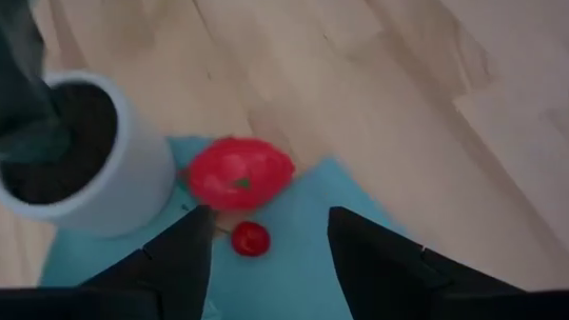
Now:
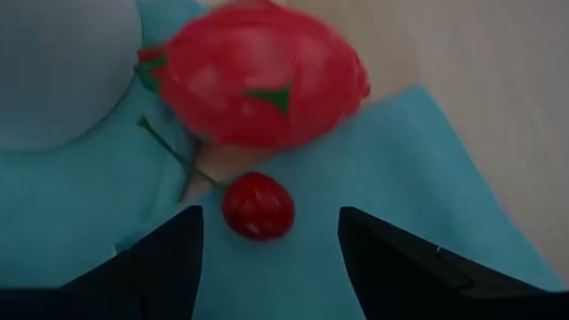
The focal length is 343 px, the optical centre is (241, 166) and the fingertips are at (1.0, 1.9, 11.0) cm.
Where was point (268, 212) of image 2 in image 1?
[255, 240]
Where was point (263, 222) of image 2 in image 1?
[254, 247]
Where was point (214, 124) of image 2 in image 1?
[219, 201]
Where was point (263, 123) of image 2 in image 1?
[243, 196]
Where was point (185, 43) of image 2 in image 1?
[199, 167]
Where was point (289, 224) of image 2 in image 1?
[268, 245]
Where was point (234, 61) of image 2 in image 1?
[223, 170]
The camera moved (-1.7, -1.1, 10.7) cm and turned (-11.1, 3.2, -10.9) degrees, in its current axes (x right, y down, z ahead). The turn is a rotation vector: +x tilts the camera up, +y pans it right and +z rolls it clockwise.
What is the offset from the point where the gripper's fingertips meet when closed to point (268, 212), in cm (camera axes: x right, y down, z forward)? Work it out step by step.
Match in image 1: (255, 240)
Lens distortion: small
Corrected for the turn = (255, 240) rotated by (11.1, -3.2, 10.9) degrees = (228, 172)
Parallax in x = 228 − 268 = -40 px
Pixels from centre = 228 − 241 = -13 px
Depth = (focal length × move right − pixels from centre × move ahead) / parallax = (343 × (-1.7) − (-13) × 10.7) / (-40) = (-583.1 − (-139.1)) / (-40) = -444 / (-40) = 11.1 cm
Right of the camera = (x − centre x) × depth / focal length = (268 − 241) × 11.1 / 343 = 0.9 cm
Down from the camera = (y − centre y) × depth / focal length = (212 − 166) × 11.1 / 343 = 1.5 cm
Offset = (right, down, depth) − fingertips = (0.9, 1.5, 11.1) − (1.0, 1.9, 11.0) = (-0.1, -0.4, 0.1) cm
Between the fingers? yes
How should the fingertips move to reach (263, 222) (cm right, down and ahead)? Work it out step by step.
Match in image 1: (254, 247)
Lens distortion: small
Corrected for the turn = (254, 247) rotated by (11.1, -3.2, 10.9) degrees = (226, 179)
Parallax in y = 179 − 222 = -43 px
Pixels from centre = 179 − 166 = 13 px
Depth = (focal length × move down − pixels from centre × move ahead) / parallax = (343 × (-1.1) − 13 × 10.7) / (-43) = (-377.3 − 139.1) / (-43) = -516.4 / (-43) = 12.0 cm
Right of the camera = (x − centre x) × depth / focal length = (263 − 241) × 12.0 / 343 = 0.8 cm
Down from the camera = (y − centre y) × depth / focal length = (222 − 166) × 12.0 / 343 = 2.0 cm
Offset = (right, down, depth) − fingertips = (0.8, 2.0, 12.0) − (1.0, 1.9, 11.0) = (-0.2, 0.1, 1.0) cm
Between the fingers? maybe
